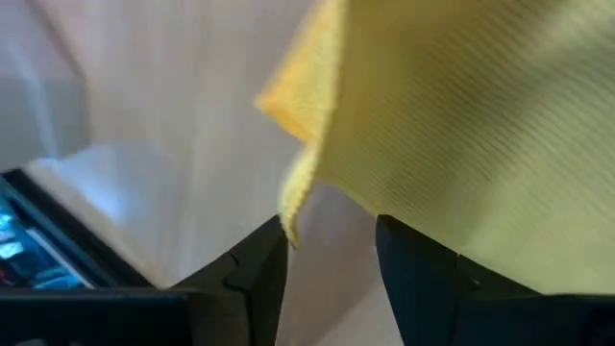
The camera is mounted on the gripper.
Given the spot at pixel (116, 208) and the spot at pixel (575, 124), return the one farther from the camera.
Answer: the spot at pixel (116, 208)
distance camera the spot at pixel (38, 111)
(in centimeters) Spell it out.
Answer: nineteen centimetres
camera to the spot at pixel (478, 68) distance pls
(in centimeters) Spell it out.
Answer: nine centimetres
